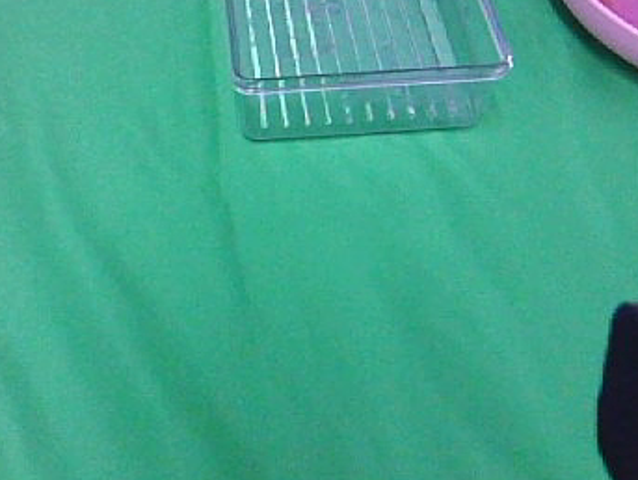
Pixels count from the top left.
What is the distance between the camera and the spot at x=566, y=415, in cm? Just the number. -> 39.6
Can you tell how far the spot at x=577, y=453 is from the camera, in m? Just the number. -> 0.389
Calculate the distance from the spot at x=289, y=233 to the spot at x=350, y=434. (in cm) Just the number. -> 9.8
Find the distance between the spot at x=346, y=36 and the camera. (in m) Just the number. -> 0.506
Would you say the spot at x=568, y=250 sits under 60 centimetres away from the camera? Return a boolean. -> True
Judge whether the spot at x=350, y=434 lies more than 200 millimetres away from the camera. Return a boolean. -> True
